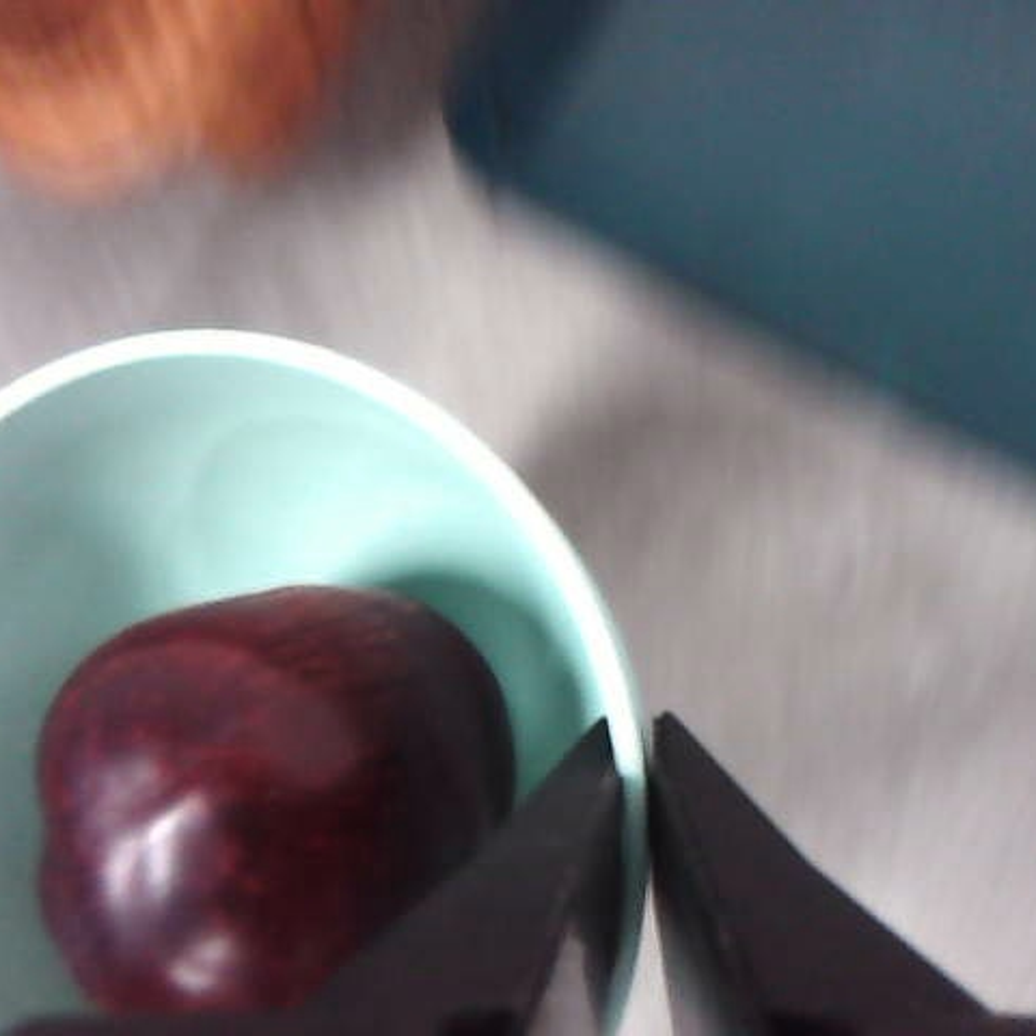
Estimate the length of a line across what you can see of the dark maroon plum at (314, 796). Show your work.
True size ≈ 6.1 cm
Opposite edges: (41, 804), (510, 792)
Size in pixels = √((510 - 41)² + (804 - 792)²) = 469 px
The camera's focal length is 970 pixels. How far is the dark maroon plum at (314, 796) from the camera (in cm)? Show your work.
Distance = focal length · true size / size in pixels = 970 · 6.1 / 469 = 12.6 cm
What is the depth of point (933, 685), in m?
0.192
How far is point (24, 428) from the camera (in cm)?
12.2
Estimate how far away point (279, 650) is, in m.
0.126
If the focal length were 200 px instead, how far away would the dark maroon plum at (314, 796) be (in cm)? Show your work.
Distance = focal length · true size / size in pixels = 200 · 6.1 / 469 = 2.6 cm
